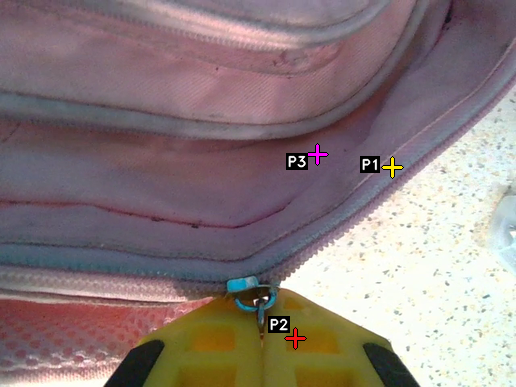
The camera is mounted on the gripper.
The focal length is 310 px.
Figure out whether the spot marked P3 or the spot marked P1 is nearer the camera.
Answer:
spot marked P1
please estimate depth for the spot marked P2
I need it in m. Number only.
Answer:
0.07
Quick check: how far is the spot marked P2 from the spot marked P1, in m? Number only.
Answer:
0.08
